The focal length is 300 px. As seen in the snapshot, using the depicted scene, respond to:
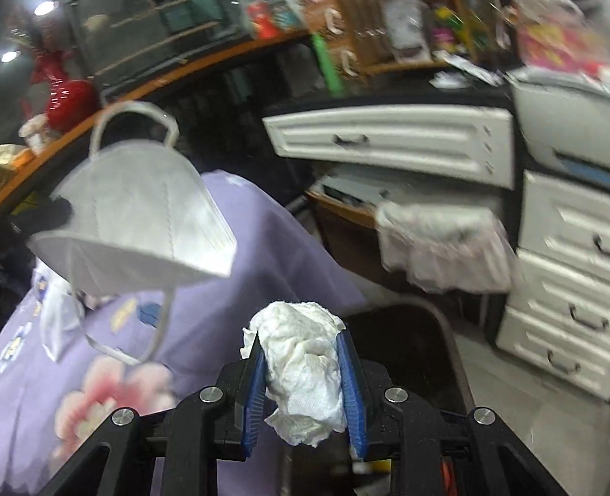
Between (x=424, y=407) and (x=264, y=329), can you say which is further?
(x=264, y=329)

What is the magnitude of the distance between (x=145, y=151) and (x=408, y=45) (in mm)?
747

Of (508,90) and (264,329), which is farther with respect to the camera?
(508,90)

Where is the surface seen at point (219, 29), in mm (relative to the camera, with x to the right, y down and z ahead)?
(-382, -1000, 1039)

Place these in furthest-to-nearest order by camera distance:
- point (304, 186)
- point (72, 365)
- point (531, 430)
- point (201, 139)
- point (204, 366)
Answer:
1. point (201, 139)
2. point (304, 186)
3. point (531, 430)
4. point (72, 365)
5. point (204, 366)

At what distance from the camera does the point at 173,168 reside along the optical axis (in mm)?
174

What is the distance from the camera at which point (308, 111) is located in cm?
78.0

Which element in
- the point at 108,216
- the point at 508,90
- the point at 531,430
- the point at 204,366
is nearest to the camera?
the point at 108,216

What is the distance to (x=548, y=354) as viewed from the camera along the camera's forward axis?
52.9 centimetres

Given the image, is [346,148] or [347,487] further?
[346,148]

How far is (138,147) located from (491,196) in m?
0.661

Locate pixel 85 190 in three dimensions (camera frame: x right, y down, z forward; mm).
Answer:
(-130, -36, 139)

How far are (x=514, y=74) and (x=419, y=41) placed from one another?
0.348 metres

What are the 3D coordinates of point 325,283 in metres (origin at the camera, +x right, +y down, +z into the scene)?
(0.031, 0.053, 0.449)

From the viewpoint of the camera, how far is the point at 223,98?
1.900m

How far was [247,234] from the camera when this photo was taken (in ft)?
1.018

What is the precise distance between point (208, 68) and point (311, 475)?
107.3cm

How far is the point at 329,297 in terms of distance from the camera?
1.483 feet

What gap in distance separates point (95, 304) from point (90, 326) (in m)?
0.034

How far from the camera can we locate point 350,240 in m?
1.046

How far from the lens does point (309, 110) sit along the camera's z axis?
2.540 ft

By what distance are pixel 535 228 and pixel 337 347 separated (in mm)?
555

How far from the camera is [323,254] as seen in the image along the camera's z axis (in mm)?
470
